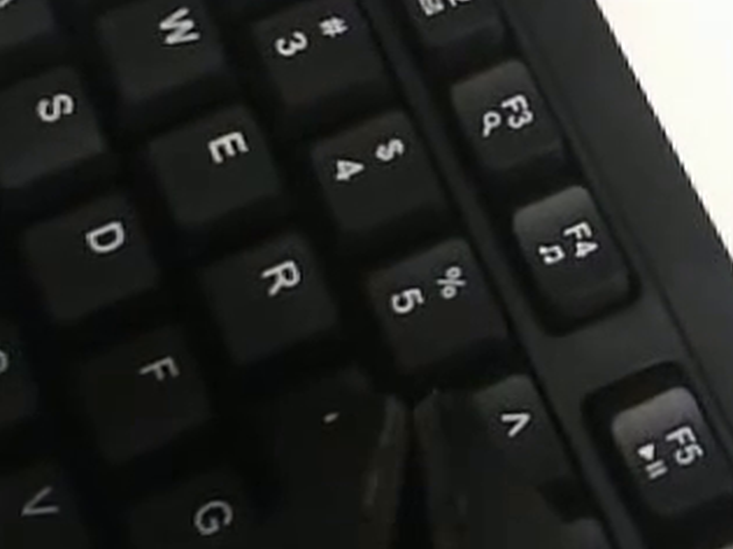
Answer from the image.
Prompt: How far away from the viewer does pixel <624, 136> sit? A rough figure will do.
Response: Around 15 cm.

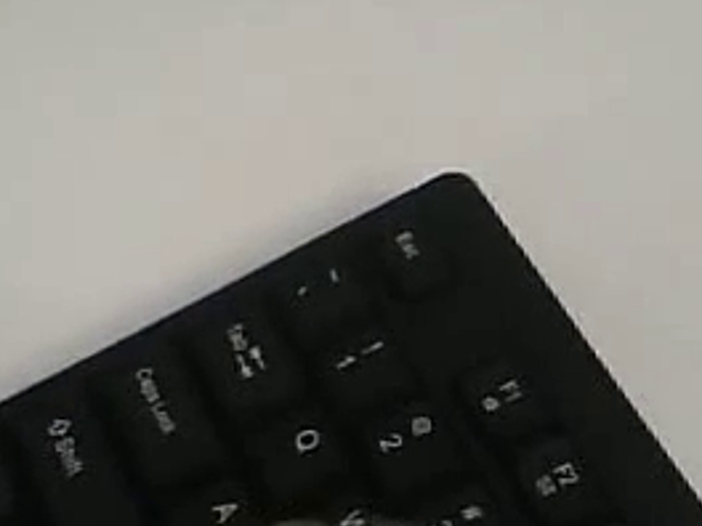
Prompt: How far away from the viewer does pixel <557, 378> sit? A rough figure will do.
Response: Around 25 cm.

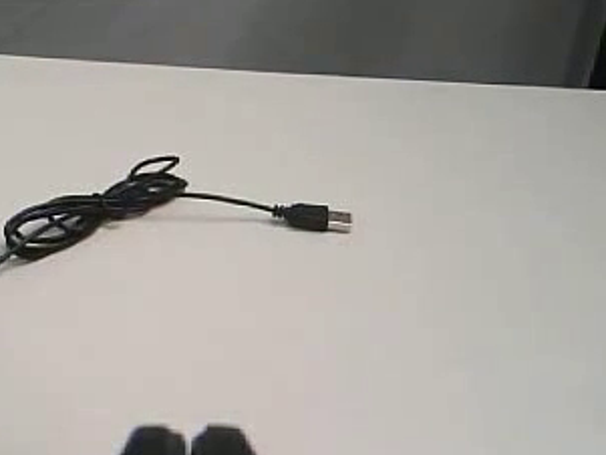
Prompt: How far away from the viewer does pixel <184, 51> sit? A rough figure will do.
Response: Around 100 cm.

